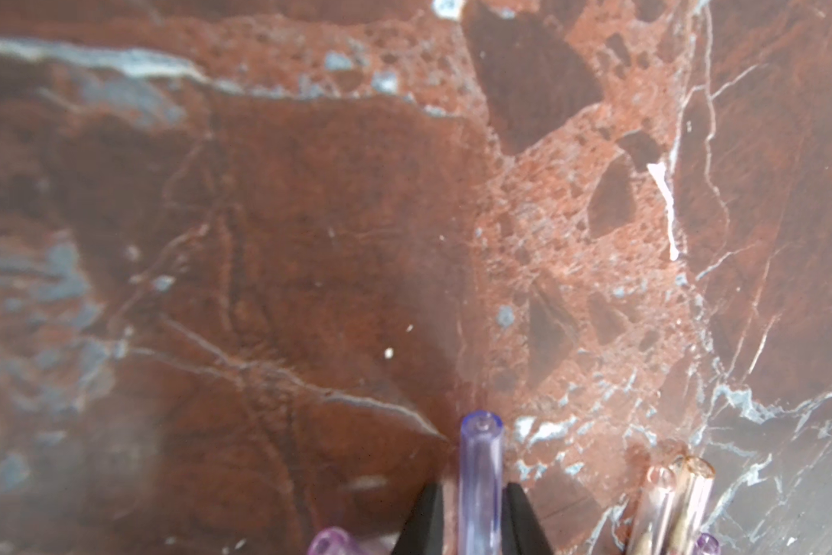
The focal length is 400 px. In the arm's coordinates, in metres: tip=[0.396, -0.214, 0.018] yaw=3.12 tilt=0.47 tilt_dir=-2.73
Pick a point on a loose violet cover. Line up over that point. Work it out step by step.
Loose violet cover: at (481, 453)
Spot straight below the gripper: (470, 501)
Gap right in the image ≈ 0.003 m
Gap up in the image ≈ 0.012 m
Image right, in the arm's axes = (cos(yaw), sin(yaw)) = (cos(3.12), sin(3.12)) = (-1.000, 0.022)
Image up, in the arm's axes = (-sin(yaw), cos(yaw)) = (-0.022, -1.000)
Move = gap right × image right + gap up × image up = 0.003 × (-1.000, 0.022) + 0.012 × (-0.022, -1.000) = (-0.003, -0.012) m
New position = tip + move = (0.396, -0.214) + (-0.003, -0.012) = (0.393, -0.226) m
Distance to move = √((-0.003)² + (-0.012)²) = 0.012 m
Lined up before moving (within 0.02 m)? 0.012 < 0.02, so yes
